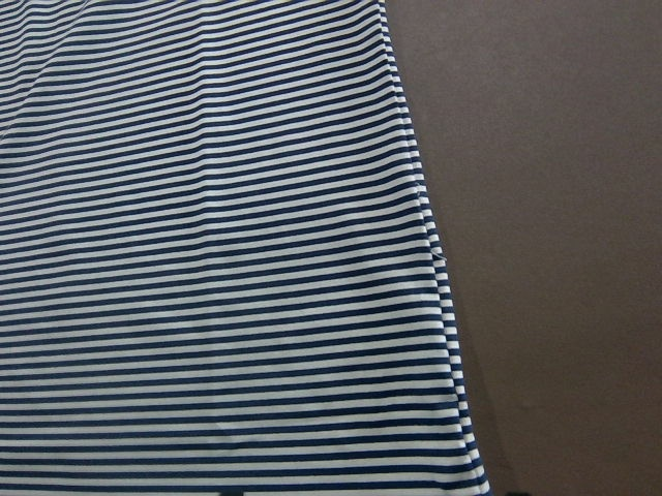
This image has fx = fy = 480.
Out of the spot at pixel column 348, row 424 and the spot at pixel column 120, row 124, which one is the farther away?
The spot at pixel column 120, row 124, by depth.
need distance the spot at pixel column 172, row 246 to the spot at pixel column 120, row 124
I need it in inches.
Somewhere around 3.6 inches.
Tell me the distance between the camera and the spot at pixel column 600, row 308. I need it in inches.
Maybe 8.1 inches.
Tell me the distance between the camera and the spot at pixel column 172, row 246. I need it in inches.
About 10.3 inches.
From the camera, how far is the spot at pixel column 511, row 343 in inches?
The camera is 8.3 inches from the spot at pixel column 511, row 343.
